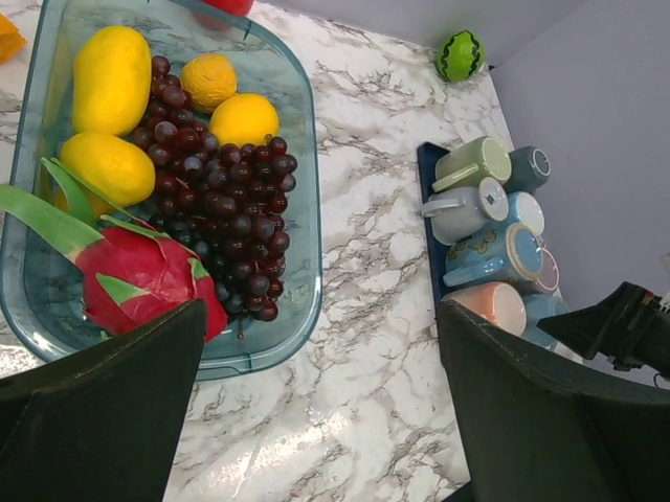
Prompt: how long is the thing, the light blue faceted mug at 506,255
Report lengths in centimeters. Just the number.
Response: 13.3

Prompt: For a two-finger grasp, how wide is the light blue faceted mug at 506,255 in centimeters? Just the number.
Response: 7.3

Prompt: depth check: the light blue faceted mug at 506,255 vs the dark blue tray at 429,152, which is farther
Response: dark blue tray

Prompt: Report the point-to-point distance between the light blue faceted mug at 506,255 and the dark blue tray at 429,152. Report lengths in centimeters. Just the number.
Response: 23.2

